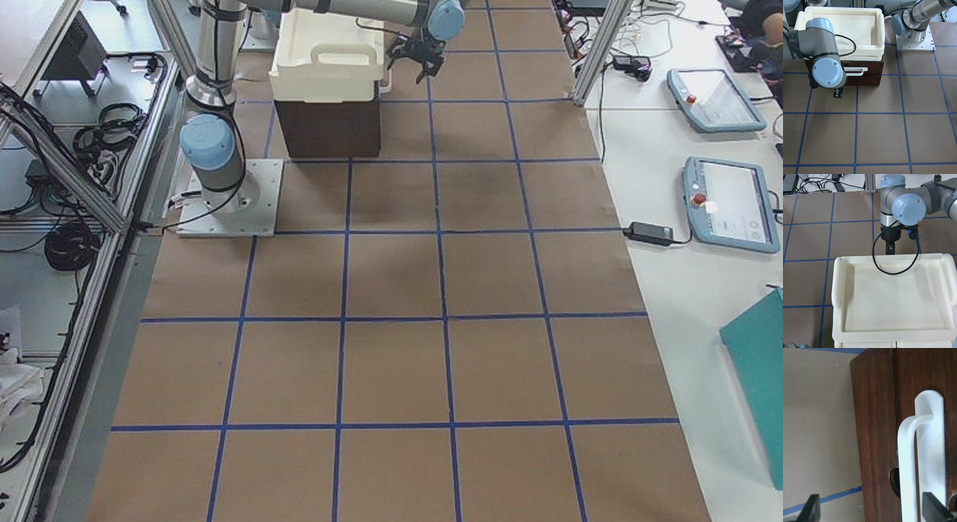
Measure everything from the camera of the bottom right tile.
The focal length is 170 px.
Query: What advance is still needed to bring the fingertips level with the drawer near x=874, y=420? (in m) Just the number.
Result: 0.081
Query: Sideways and up-down adjustment to point the claw at the drawer near x=874, y=420? (in m) Just the number. Positive means right and up.
Result: [0.012, 0.072]
